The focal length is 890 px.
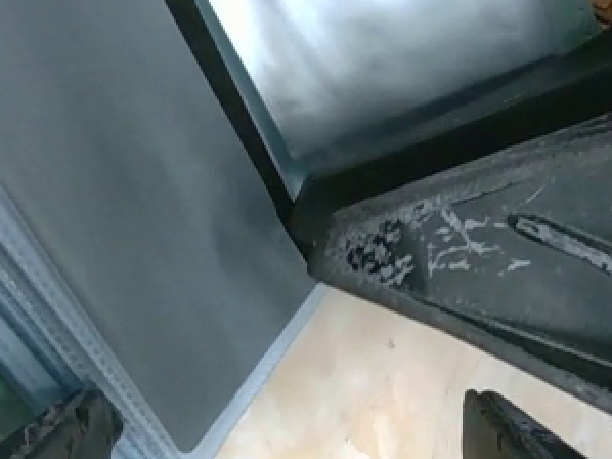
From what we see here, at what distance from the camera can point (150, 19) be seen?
157mm

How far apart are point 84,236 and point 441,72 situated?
0.080m

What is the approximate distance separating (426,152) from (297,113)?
0.091 feet

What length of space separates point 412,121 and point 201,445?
78 mm

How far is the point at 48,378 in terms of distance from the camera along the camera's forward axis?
145 mm

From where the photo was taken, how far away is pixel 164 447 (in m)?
0.153

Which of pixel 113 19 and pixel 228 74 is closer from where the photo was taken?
pixel 113 19

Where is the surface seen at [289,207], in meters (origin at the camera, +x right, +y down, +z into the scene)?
(-0.004, -0.004, 0.183)

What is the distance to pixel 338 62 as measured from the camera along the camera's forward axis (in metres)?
0.178

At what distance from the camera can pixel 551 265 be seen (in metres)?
0.158

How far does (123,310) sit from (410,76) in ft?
0.247

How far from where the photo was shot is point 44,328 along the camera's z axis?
5.50 inches

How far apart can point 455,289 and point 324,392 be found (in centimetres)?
6.2

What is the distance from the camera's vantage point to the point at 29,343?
14.1 cm

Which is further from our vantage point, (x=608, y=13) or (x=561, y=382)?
(x=608, y=13)

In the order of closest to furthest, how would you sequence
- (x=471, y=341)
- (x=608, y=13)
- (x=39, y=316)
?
(x=39, y=316) < (x=471, y=341) < (x=608, y=13)

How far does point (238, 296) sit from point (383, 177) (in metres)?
0.036

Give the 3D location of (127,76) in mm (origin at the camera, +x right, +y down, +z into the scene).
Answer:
(-30, -26, 152)

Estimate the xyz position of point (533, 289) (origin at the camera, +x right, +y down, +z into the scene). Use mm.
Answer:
(40, 11, 159)

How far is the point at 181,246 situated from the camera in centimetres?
15.9

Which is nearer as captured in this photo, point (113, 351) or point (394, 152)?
point (113, 351)

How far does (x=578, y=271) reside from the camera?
15.9 cm

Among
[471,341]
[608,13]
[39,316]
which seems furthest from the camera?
[608,13]
